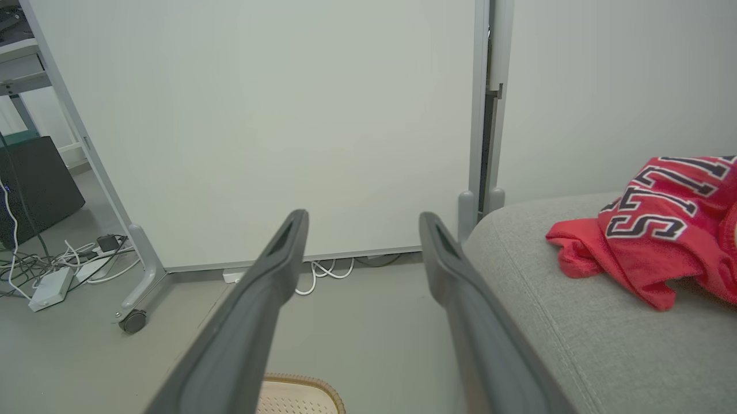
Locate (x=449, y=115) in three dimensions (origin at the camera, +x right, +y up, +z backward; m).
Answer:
(0.195, 0.211, -0.662)

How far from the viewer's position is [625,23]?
0.56 meters

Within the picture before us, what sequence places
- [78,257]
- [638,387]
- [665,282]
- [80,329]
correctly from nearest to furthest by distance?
1. [638,387]
2. [665,282]
3. [80,329]
4. [78,257]

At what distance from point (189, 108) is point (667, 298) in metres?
0.86

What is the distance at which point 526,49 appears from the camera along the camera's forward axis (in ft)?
1.94

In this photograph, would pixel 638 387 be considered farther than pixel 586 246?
No

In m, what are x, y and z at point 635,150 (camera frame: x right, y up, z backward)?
(0.679, 0.137, -0.682)

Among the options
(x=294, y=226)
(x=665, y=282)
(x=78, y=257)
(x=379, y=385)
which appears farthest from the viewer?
(x=78, y=257)

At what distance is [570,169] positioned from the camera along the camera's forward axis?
71.6 centimetres

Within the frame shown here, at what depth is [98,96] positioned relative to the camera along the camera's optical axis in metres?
0.65

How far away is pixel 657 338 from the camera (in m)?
0.21

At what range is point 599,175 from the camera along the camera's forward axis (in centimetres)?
71.9

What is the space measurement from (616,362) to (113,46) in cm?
98.3

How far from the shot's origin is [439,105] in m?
0.65

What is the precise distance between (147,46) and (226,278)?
666 millimetres

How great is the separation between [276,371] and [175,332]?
0.35m

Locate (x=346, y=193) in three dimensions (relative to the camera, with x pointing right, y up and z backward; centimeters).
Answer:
(-5.4, 3.1, -75.7)

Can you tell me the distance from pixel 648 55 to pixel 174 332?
1.34 metres

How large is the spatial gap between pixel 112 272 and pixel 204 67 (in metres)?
0.93

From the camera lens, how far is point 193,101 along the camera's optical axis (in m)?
0.65

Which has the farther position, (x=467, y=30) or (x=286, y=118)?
(x=286, y=118)

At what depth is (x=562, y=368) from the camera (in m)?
0.23

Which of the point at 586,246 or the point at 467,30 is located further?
the point at 467,30
